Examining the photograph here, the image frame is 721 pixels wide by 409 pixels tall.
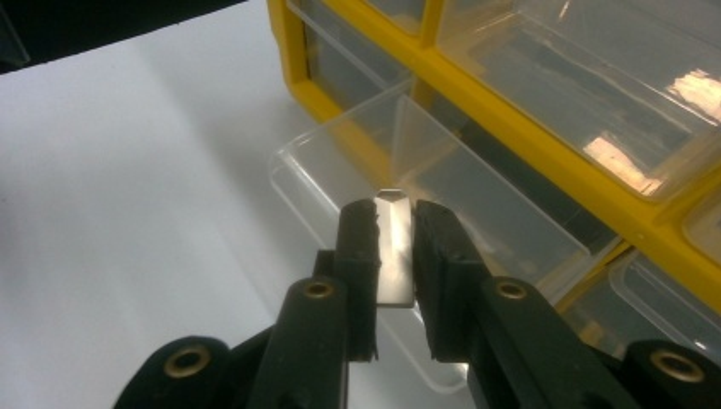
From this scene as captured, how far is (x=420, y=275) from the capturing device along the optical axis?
0.285 ft

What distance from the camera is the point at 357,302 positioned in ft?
0.247

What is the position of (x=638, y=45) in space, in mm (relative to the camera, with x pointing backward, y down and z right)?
(-118, -51, 89)

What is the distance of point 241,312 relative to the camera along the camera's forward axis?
225mm

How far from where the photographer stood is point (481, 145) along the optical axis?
183 mm

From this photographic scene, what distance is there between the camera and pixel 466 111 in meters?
0.172

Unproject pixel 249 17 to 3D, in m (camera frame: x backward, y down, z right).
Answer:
(-0.391, -0.198, -0.117)

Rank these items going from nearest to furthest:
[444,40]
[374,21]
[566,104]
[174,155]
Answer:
[566,104]
[444,40]
[374,21]
[174,155]

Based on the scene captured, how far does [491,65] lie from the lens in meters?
0.158

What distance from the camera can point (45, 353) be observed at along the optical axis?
0.683 feet

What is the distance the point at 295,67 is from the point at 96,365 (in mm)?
238

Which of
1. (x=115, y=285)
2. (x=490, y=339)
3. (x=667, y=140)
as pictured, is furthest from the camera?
(x=115, y=285)

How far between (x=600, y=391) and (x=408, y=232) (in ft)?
0.177

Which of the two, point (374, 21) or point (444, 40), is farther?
point (374, 21)

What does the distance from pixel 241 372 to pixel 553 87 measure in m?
0.144

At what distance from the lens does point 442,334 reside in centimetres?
7.6

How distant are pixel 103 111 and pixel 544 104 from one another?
13.23 inches

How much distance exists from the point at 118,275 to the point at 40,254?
0.184ft

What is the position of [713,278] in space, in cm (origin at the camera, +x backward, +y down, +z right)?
(-11.9, 2.4, 11.4)

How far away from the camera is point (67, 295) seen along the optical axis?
22.6 cm

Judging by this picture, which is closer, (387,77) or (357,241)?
(357,241)

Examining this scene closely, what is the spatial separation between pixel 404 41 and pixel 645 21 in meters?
0.098

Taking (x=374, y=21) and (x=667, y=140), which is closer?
(x=667, y=140)
